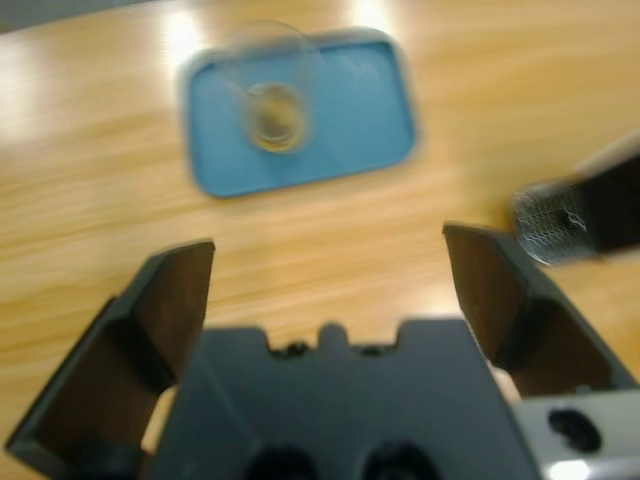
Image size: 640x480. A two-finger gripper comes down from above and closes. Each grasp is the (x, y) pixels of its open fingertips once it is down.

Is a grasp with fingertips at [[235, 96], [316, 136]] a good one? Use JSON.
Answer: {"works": true}

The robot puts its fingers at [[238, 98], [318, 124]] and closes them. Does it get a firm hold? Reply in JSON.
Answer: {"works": true}

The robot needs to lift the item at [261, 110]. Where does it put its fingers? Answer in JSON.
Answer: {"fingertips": [[268, 82], [280, 154]]}

